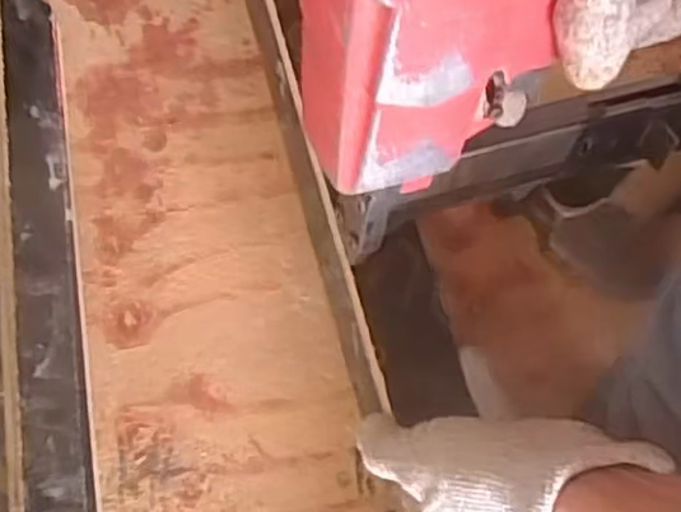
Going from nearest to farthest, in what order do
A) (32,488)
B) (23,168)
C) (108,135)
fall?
1. (32,488)
2. (23,168)
3. (108,135)

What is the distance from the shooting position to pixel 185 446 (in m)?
0.486

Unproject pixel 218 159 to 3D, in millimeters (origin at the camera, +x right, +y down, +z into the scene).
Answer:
(-82, -64, 533)

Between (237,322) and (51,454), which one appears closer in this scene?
(51,454)

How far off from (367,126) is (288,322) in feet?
0.726

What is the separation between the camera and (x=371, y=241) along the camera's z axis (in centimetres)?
41.6

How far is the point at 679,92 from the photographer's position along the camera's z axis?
45.4 centimetres

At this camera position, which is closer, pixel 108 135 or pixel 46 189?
pixel 46 189

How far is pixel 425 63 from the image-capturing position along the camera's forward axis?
0.290m

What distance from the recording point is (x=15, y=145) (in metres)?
0.466

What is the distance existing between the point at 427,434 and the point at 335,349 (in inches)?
4.96

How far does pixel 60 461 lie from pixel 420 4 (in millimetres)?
321

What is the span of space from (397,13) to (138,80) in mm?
314

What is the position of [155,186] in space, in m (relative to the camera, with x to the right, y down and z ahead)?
(-0.121, -0.045, 0.522)

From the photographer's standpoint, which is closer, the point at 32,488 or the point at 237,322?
the point at 32,488

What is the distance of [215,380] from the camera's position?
499 mm

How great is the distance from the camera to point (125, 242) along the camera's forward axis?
51.0cm

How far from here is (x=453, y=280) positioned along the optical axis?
0.536 m

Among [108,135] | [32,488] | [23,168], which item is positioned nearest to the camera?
[32,488]

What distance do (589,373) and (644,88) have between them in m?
0.176

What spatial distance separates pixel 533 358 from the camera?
1.727ft

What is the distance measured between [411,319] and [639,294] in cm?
16.5

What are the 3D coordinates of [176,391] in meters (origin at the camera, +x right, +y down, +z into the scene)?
(-0.102, 0.085, 0.493)
